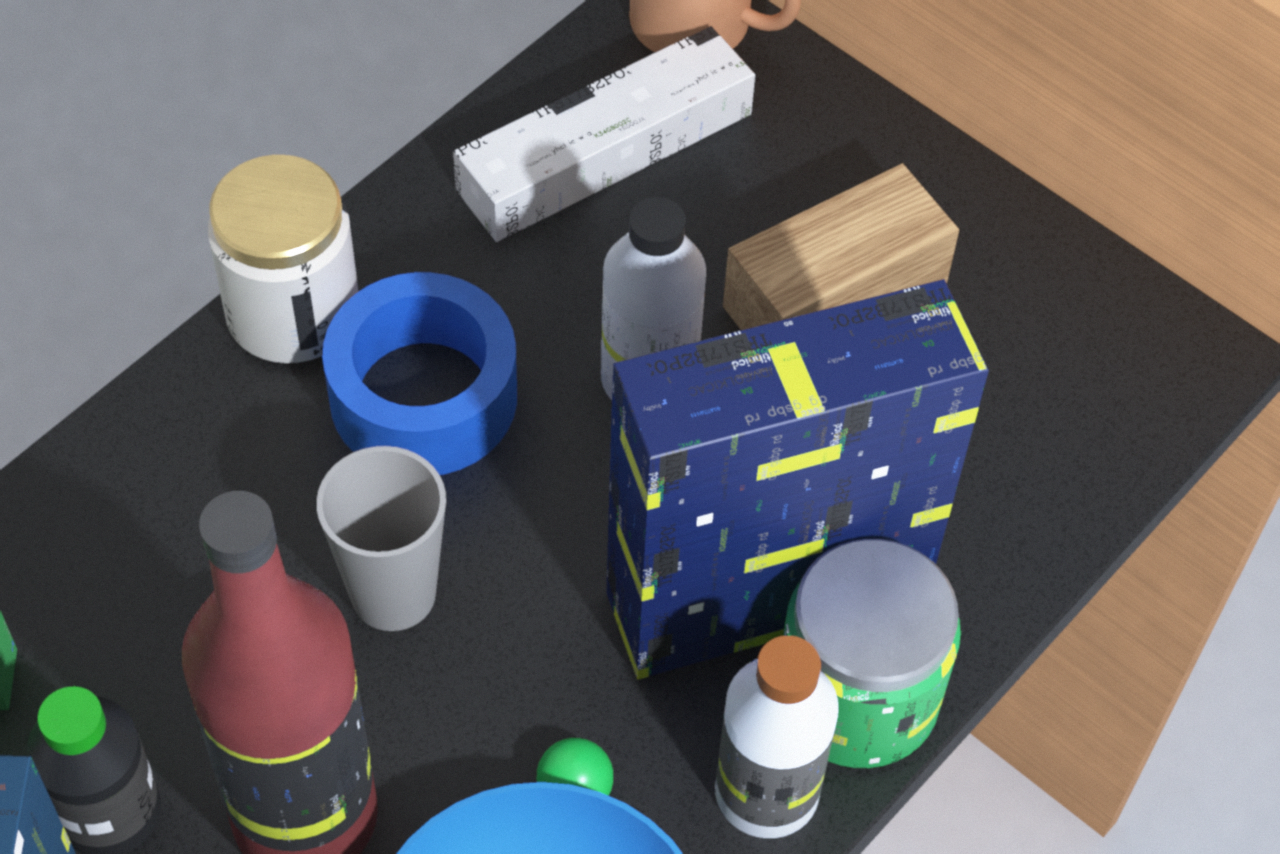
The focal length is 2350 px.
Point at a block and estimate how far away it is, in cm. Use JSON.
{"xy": [841, 252], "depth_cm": 135.6}
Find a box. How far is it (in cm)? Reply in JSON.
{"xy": [779, 464], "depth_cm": 112.1}
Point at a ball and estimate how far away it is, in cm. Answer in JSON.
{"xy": [576, 765], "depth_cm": 119.8}
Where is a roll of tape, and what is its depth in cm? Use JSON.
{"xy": [417, 321], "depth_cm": 136.5}
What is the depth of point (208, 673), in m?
1.040
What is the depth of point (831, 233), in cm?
136.3
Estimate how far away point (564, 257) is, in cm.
142.1
